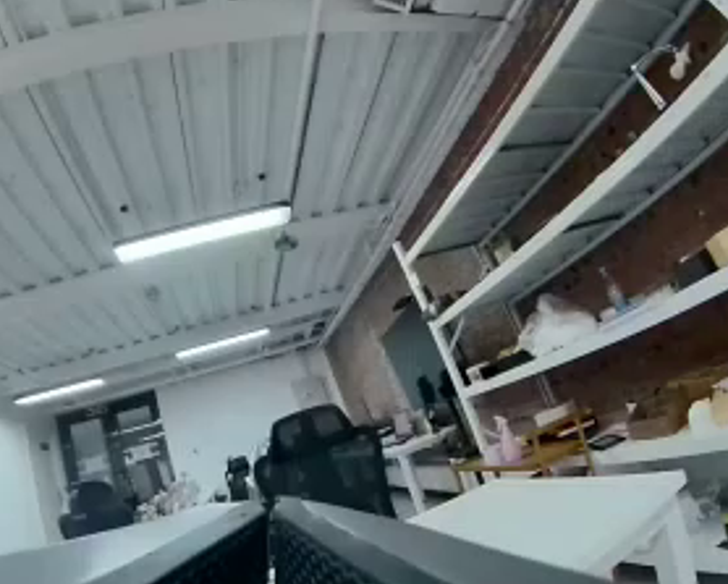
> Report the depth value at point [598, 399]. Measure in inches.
82.4 inches
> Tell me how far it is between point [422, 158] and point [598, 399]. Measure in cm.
196.2 centimetres
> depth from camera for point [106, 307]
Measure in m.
3.396 metres
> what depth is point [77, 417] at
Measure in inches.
169.0 inches
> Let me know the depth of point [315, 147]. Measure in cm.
276.6 centimetres
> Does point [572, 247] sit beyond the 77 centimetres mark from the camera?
Yes
